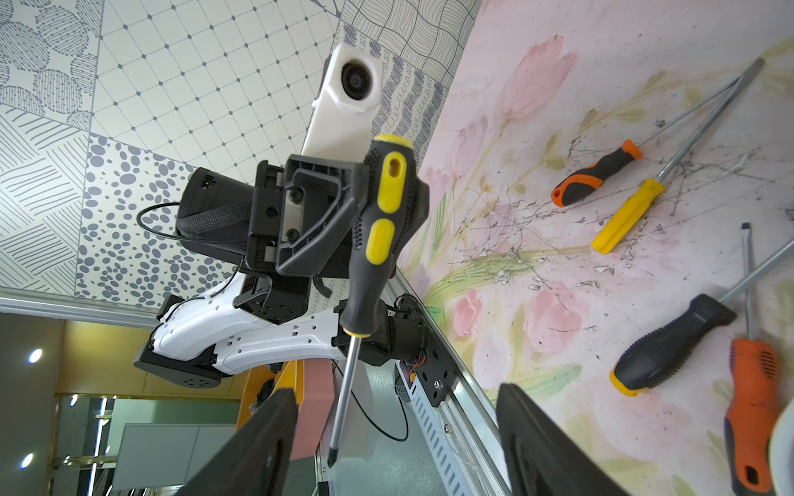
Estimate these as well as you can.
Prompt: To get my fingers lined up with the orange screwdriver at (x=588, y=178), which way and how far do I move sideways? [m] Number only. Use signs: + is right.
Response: 0.189

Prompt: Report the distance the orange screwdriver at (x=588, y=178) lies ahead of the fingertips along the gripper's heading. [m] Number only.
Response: 0.208

